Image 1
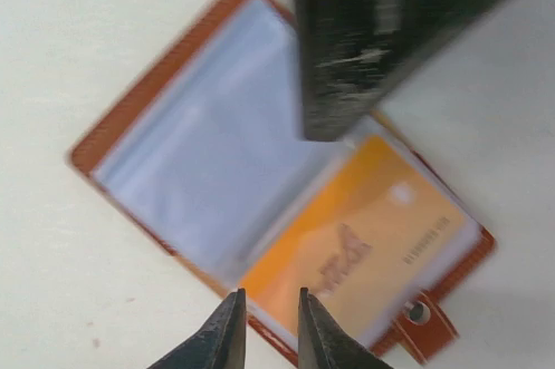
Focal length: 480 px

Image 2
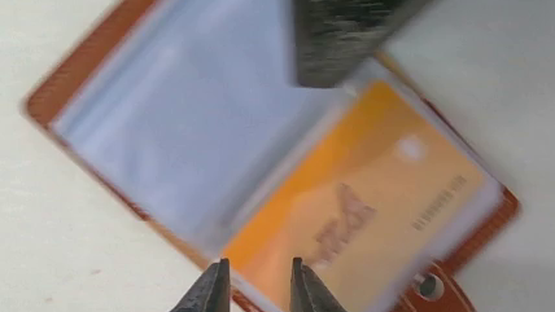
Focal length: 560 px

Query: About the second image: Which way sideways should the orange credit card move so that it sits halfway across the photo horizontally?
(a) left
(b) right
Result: (a) left
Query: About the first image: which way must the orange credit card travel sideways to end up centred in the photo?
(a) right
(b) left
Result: (b) left
